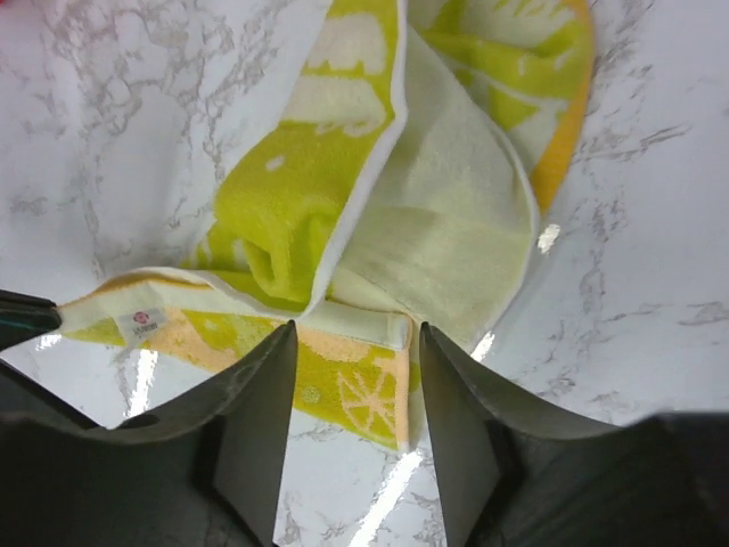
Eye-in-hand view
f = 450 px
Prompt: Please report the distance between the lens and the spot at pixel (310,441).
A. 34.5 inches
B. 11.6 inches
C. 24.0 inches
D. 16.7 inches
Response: B.

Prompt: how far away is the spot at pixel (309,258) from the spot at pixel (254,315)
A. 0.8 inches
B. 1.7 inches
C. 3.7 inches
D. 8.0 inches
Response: C.

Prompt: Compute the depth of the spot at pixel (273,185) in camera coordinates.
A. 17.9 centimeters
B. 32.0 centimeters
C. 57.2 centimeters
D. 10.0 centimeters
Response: A.

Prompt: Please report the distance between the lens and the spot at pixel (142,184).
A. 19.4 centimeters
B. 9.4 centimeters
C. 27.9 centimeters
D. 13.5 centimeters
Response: C.

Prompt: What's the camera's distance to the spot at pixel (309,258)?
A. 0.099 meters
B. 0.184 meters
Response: B.

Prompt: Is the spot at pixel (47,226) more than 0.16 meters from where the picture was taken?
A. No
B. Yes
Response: B.

